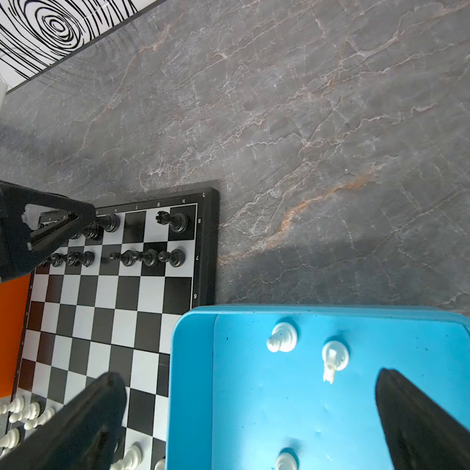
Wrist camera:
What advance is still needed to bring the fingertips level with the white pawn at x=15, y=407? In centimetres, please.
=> 12.8 centimetres.
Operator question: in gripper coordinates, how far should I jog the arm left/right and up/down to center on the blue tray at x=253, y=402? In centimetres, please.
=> It's 0.5 centimetres to the right and 11.6 centimetres down.
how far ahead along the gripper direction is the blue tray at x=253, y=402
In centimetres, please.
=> 6.7 centimetres or so.
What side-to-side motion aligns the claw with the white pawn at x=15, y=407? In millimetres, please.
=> From here, 267 millimetres to the left.
